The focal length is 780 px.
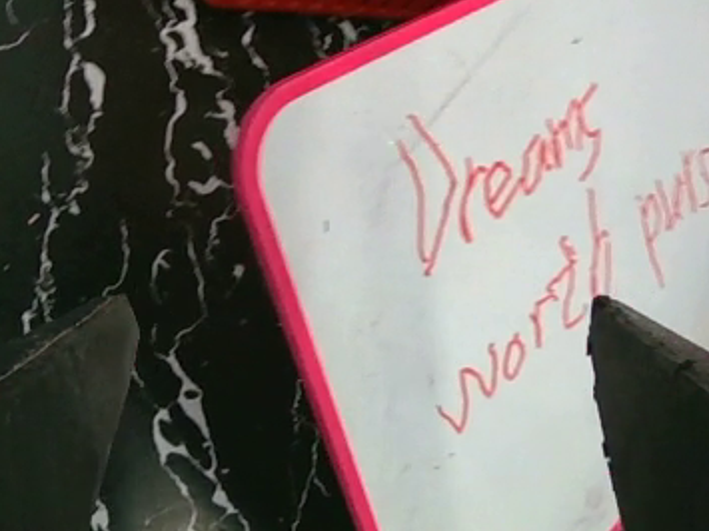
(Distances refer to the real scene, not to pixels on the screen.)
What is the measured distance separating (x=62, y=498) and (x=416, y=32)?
0.177m

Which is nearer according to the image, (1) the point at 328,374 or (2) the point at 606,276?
(1) the point at 328,374

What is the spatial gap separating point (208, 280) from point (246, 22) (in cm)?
16.0

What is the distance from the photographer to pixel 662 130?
1.166 feet

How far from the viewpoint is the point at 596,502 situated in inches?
14.64

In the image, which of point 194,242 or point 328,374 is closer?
point 328,374

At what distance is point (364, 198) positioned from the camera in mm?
245

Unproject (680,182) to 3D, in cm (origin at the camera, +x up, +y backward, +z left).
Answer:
(4.1, -37.5, -15.9)

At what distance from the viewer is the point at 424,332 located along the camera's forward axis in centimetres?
27.5

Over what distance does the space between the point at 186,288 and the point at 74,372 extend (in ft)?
0.858

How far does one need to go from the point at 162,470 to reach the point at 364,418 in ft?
0.412

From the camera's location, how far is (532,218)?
0.994 feet

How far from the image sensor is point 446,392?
28.9 centimetres

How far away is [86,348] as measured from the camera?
123 mm

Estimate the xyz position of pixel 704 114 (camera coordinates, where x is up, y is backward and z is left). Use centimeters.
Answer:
(7.5, -38.1, -17.5)

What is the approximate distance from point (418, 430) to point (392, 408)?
0.056 ft

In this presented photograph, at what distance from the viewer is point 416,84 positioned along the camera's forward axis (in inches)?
9.78

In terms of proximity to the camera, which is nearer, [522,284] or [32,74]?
[522,284]

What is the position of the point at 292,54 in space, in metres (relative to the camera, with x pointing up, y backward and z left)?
(0.123, -0.448, 0.036)

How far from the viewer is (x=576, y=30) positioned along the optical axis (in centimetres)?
29.8

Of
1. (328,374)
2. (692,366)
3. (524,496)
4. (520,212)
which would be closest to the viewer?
(692,366)

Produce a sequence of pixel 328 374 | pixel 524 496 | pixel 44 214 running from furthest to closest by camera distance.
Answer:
pixel 44 214, pixel 524 496, pixel 328 374
